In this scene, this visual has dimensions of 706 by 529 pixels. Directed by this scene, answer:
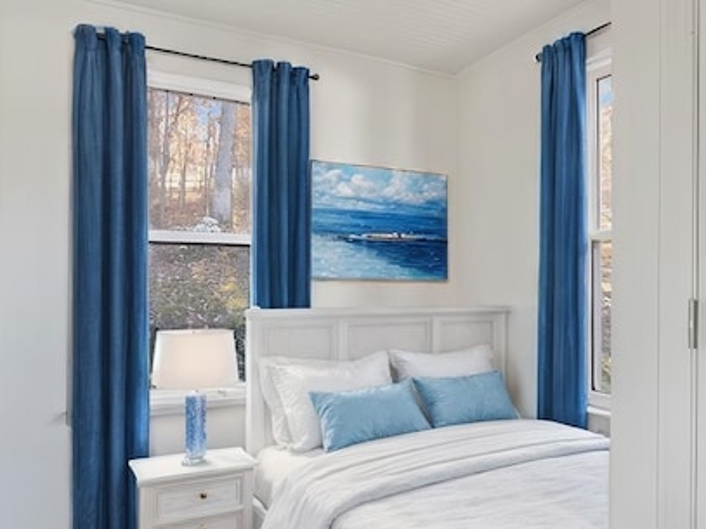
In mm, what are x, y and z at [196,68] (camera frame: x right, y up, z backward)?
(-798, 996, -3079)

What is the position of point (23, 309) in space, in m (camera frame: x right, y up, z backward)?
(-1.47, -0.21, -2.63)

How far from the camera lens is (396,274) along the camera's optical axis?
352cm

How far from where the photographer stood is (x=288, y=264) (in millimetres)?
3116

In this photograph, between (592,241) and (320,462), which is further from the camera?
(592,241)

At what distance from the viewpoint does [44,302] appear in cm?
267

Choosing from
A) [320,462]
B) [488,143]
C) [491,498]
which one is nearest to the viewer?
[491,498]

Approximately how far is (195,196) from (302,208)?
0.57m

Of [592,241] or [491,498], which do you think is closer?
[491,498]

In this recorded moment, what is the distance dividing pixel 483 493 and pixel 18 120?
8.25 feet

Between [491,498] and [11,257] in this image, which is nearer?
[491,498]

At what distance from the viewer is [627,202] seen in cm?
119

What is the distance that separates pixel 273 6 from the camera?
2933 mm

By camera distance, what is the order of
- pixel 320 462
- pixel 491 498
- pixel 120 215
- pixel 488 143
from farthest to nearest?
pixel 488 143, pixel 120 215, pixel 320 462, pixel 491 498

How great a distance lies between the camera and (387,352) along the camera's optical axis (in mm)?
3114

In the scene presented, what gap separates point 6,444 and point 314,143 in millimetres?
2123

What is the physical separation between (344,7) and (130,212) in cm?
143

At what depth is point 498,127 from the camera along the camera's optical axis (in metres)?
3.45

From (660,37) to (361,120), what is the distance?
2441 mm

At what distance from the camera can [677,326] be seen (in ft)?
3.50

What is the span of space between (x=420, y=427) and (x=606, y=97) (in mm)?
1874

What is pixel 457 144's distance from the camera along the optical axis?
379 cm

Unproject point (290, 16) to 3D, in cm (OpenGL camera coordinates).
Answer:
(-31, 124, -304)
